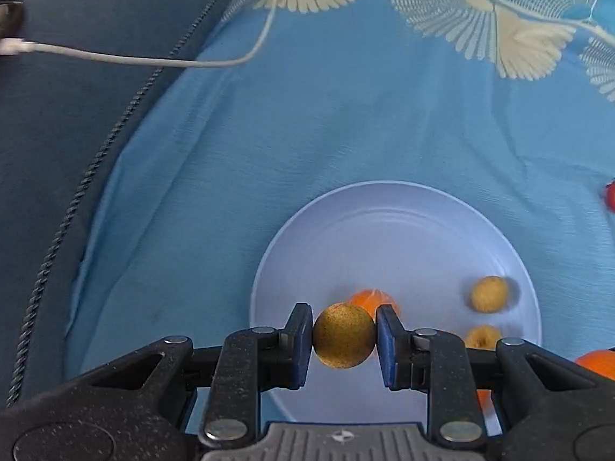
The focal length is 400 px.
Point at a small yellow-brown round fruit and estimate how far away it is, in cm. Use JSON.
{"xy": [341, 344], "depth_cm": 12.7}
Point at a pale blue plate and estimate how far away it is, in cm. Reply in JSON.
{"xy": [395, 202], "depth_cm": 29.0}
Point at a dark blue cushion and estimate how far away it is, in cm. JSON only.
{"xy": [62, 100], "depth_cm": 19.3}
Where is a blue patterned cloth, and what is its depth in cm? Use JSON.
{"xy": [357, 116], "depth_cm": 34.5}
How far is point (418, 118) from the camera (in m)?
0.352
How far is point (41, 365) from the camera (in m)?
0.183
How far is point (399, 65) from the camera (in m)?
0.389
